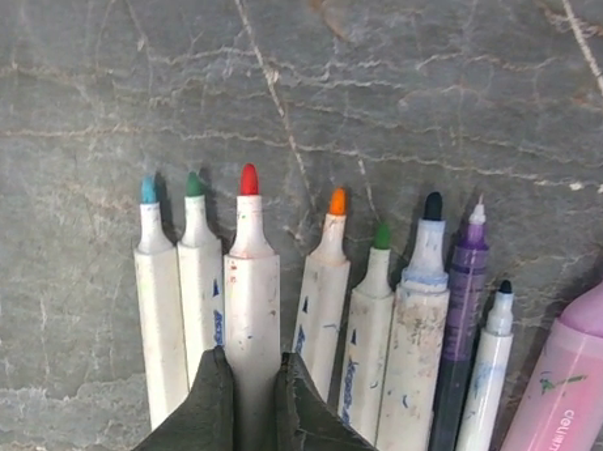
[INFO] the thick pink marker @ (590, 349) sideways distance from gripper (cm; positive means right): +9.0
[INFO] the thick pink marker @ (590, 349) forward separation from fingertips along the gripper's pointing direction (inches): 0.2
